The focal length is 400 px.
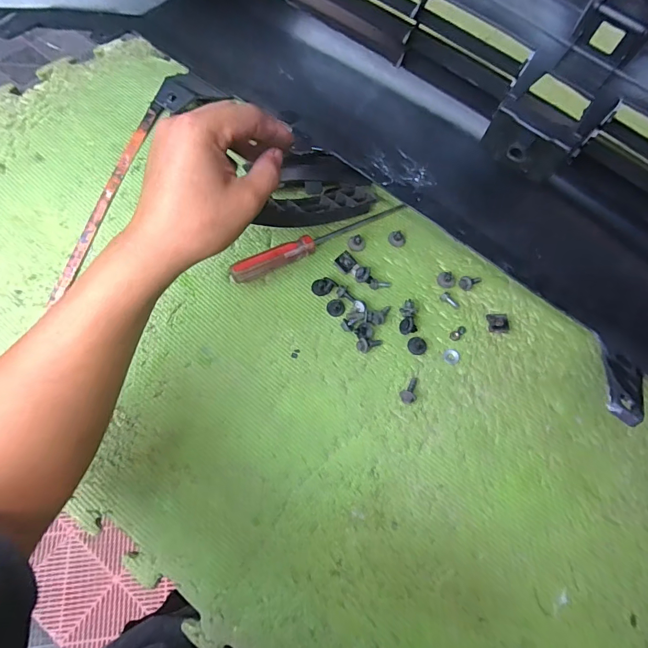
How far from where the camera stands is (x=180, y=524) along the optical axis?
0.371 meters

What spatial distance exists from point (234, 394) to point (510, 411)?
0.895ft

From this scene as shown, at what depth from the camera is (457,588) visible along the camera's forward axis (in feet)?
1.128

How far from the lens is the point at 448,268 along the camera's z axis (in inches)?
18.02

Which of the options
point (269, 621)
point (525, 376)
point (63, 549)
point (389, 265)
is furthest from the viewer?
point (63, 549)

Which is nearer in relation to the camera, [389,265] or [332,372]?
[332,372]

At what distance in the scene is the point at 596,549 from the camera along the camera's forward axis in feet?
1.137

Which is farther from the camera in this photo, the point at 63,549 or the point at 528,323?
the point at 63,549

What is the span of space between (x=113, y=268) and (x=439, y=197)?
0.344 meters

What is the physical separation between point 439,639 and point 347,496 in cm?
13.2

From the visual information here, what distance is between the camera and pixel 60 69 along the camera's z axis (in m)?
0.498

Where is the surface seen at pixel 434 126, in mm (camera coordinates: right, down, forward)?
(129, -230, 468)

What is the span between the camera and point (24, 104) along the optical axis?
1.544ft

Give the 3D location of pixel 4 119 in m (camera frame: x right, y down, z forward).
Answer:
(-0.365, -0.234, 0.461)

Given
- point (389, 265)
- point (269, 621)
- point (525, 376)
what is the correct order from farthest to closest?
point (389, 265), point (525, 376), point (269, 621)

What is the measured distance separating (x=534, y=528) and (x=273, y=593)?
0.777 feet

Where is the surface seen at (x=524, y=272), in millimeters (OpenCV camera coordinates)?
(214, -54, 429)

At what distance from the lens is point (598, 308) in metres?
0.415

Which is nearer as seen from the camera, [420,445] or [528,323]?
[420,445]

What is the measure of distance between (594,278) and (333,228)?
28.2 cm

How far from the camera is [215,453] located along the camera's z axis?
15.19 inches

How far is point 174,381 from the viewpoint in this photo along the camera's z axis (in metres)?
0.403

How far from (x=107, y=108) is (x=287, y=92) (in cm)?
21.4
